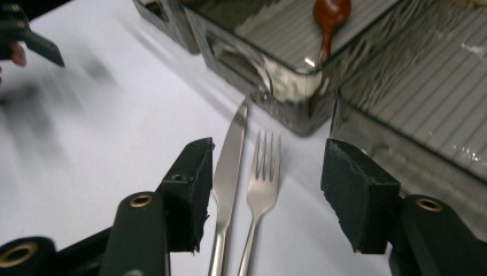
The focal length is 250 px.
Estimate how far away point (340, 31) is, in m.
0.277
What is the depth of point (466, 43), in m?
0.236
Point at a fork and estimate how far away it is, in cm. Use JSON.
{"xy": [265, 169], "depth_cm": 20.3}
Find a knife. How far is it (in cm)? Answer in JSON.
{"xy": [225, 178], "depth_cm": 20.3}
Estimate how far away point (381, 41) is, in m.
0.188
